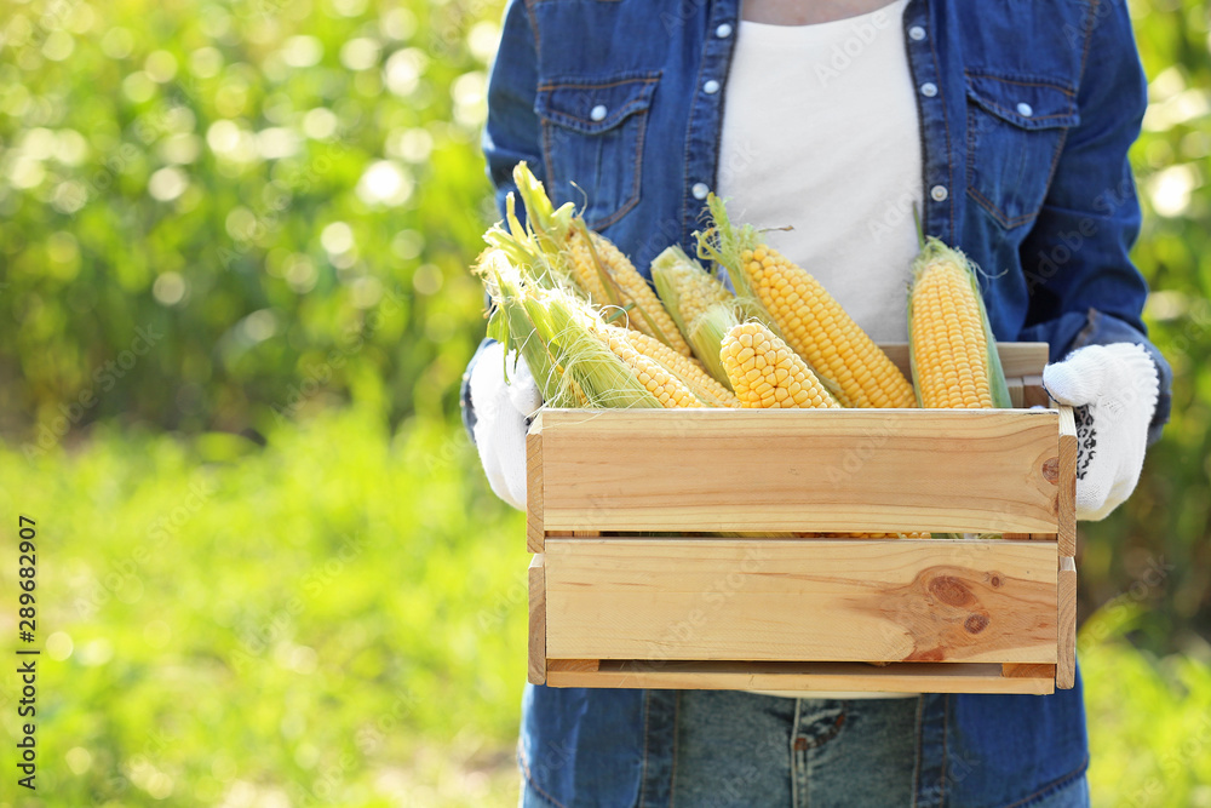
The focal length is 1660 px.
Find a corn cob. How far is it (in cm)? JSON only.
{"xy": [807, 317], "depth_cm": 124.6}
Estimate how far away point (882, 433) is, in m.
1.092
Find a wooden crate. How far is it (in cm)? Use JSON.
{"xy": [788, 580], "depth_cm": 112.5}
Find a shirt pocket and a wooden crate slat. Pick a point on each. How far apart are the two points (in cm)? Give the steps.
Shirt pocket: pixel (596, 142), depth ≈ 139.6 cm
Wooden crate slat: pixel (801, 471), depth ≈ 110.8 cm
Gap across the image ≈ 30.0 cm
Depth gap = 139.6 - 110.8 = 28.8 cm
Straight-line distance = √(gap across the image² + depth gap²) = √(30.0² + 28.8²) = 41.6 cm
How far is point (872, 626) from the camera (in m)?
1.128
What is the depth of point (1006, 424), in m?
1.093
